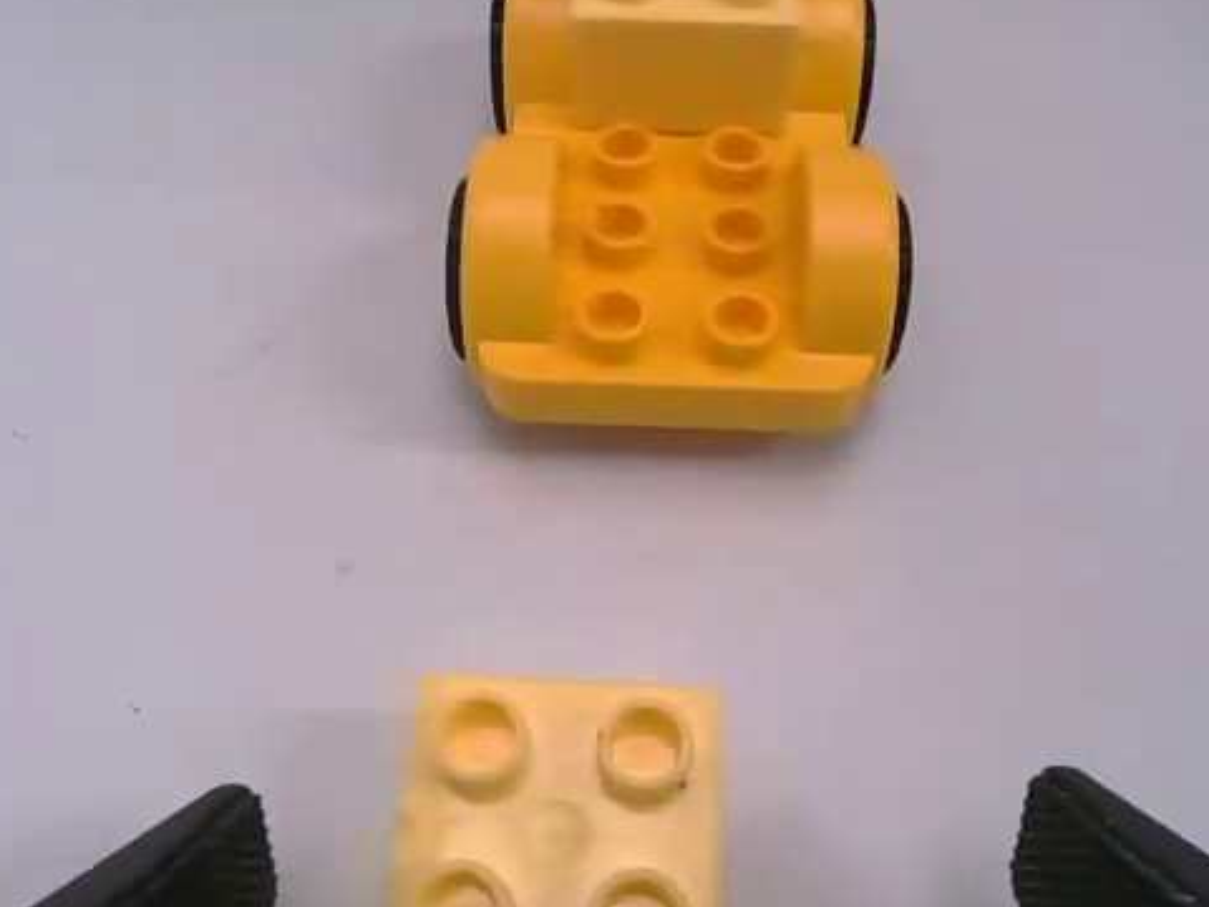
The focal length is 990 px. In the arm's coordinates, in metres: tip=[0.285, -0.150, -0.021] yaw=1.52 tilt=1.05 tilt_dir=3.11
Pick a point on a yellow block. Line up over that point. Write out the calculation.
Yellow block: at (550, 893)
Going straight down, the gripper lands at: (643, 832)
Error right in the image ≈ -0.009 m
Error up in the image ≈ -0.005 m
Image right, in the arm's axes = (cos(yaw), sin(yaw)) = (cos(1.52), sin(1.52)) = (0.051, 0.999)
Image up, in the arm's axes = (-sin(yaw), cos(yaw)) = (-0.999, 0.051)
Move = error right * image right + error up * image up = -0.009 * (0.051, 0.999) + (-0.005) * (-0.999, 0.051) = (0.005, -0.009) m
New position = tip + move = (0.285, -0.150) + (0.005, -0.009) = (0.290, -0.159) m
Distance to move = sqrt(0.005^2 + (-0.009)^2) = 0.010 m
Already lined up (within 0.02 m)? 0.010 < 0.02, so yes
